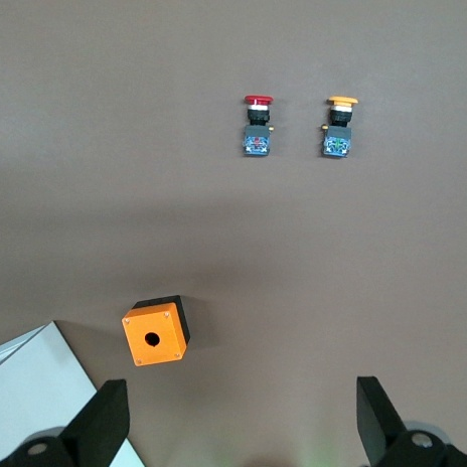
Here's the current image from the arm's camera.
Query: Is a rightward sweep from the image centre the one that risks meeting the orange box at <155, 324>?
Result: No.
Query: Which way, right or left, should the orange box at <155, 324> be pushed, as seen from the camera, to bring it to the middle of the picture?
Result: Right.
